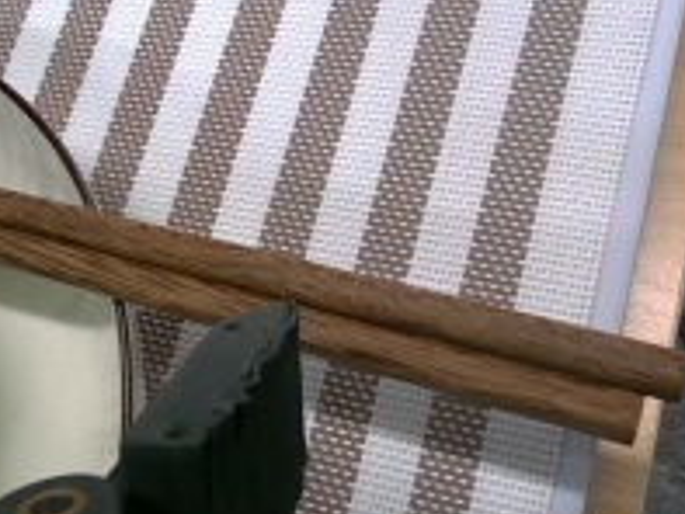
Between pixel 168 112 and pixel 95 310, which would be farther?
pixel 168 112

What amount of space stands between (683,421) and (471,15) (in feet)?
2.260

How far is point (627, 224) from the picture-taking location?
0.474ft

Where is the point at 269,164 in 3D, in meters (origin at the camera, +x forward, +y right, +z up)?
(0.172, -0.015, 0.020)

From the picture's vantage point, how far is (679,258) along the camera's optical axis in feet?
0.507

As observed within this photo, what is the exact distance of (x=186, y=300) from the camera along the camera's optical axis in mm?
121

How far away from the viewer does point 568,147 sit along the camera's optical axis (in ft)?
0.500

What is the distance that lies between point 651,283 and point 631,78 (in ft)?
0.140

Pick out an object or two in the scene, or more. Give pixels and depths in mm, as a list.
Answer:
- striped placemat (408, 78): 168 mm

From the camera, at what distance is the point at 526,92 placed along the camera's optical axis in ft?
0.521

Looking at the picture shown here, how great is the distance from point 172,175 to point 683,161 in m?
0.114

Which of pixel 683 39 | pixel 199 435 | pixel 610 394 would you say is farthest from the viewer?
pixel 683 39

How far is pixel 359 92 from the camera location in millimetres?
171

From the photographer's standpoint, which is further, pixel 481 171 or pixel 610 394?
pixel 481 171

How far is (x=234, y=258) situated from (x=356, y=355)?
0.022 m

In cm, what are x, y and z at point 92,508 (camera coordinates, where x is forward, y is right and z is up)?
(6.7, -2.1, -2.2)

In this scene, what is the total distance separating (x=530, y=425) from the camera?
0.138m

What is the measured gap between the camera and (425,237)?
0.511ft
